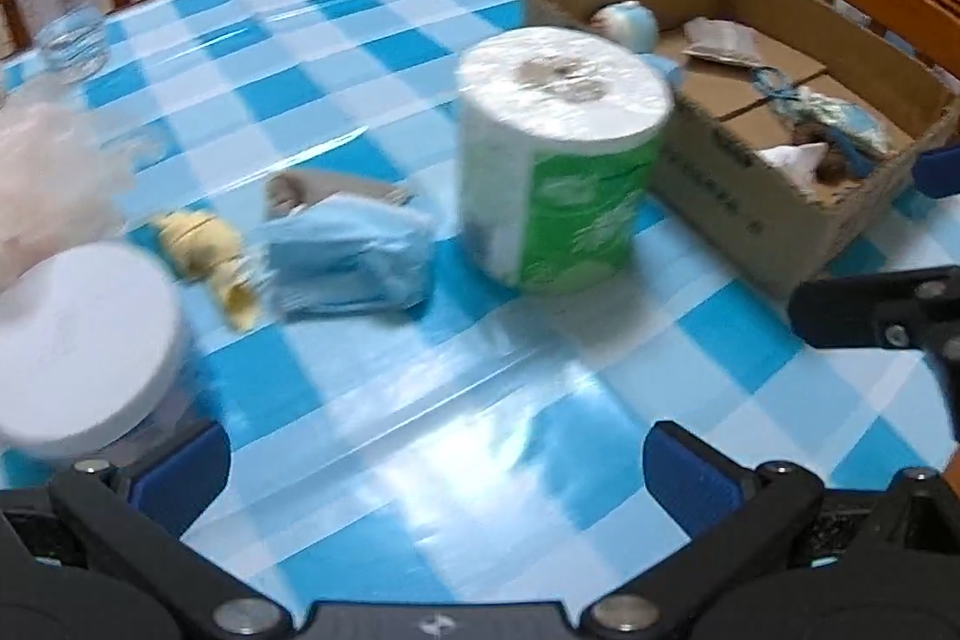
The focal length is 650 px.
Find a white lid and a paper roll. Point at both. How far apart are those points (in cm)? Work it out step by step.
White lid: pixel (77, 354), depth ≈ 21.4 cm
Paper roll: pixel (561, 112), depth ≈ 26.0 cm
Difference in the image plane ≈ 21.1 cm
Depth difference = 26.0 - 21.4 = 4.6 cm
Distance = sqrt(difference in the image plane^2 + depth difference^2) = sqrt(21.1^2 + 4.6^2) = 21.6 cm
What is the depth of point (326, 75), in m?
0.462
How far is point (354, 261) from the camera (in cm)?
30.5
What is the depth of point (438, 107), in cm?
43.2
